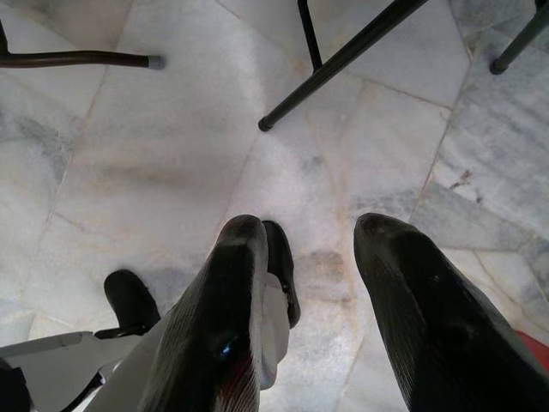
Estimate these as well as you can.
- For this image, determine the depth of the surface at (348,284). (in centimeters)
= 64.0
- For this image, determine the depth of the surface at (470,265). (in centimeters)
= 63.4
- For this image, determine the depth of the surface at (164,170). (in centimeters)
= 65.7
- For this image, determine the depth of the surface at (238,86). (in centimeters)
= 64.9
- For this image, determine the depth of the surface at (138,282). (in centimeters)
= 65.2
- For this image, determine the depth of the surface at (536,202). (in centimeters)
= 62.8
